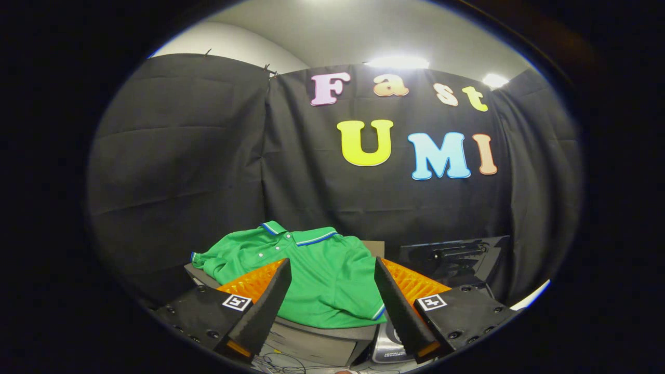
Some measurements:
the booth wall at 208,156 depth (from camera) (centimeters): 62.7
measured depth of the polo shirt at 322,275 (centimeters): 24.7
the black machine at 457,257 observed depth (centimeters): 32.2
viewer distance to the spot at pixel 307,289 (centimeters): 21.1
farther target (the spot at pixel 200,184, the spot at pixel 273,208): spot at pixel 273,208
